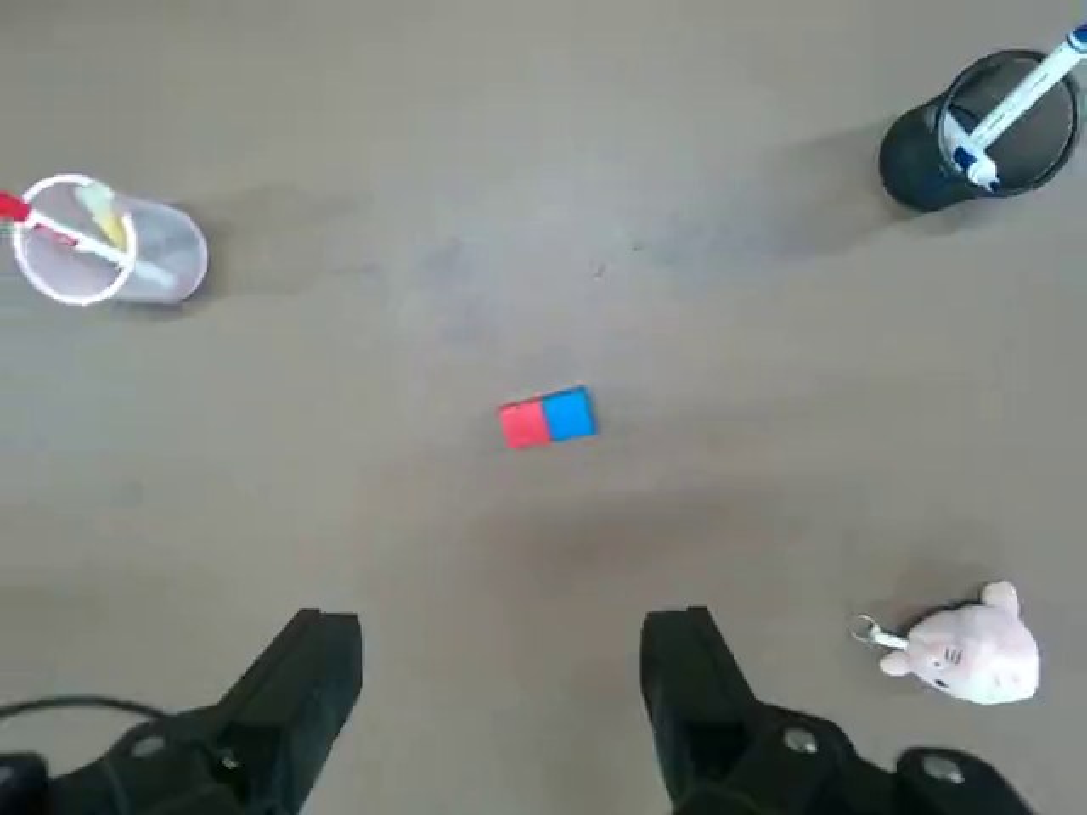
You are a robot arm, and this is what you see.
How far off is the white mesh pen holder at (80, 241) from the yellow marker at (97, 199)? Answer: Roughly 5.2 cm in a straight line.
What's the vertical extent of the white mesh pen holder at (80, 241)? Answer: It's 10.2 cm tall.
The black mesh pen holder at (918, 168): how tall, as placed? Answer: It stands 9.2 cm high.
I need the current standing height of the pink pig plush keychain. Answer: Its top is 6.2 cm up.
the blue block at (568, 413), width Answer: Close to 3.5 cm.
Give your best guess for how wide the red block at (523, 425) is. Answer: The red block at (523, 425): about 3.6 cm.
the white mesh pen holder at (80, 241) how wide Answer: Something like 7.8 cm.
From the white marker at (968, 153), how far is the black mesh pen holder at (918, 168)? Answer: Roughly 4.1 cm in a straight line.
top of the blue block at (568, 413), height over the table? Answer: It reaches 3.6 cm.
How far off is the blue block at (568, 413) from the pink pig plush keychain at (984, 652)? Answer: It's about 37.5 cm.
